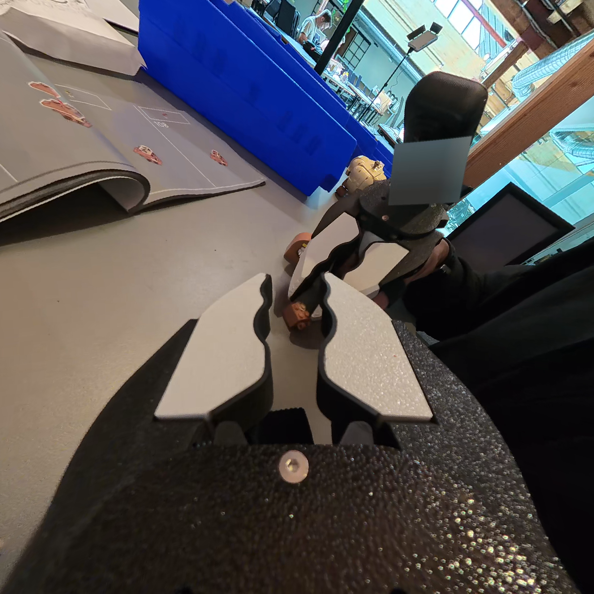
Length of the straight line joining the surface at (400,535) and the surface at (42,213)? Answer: 8.4 inches.
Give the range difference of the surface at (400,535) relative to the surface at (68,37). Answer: -6.9 inches.
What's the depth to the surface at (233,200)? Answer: 10.6 inches.
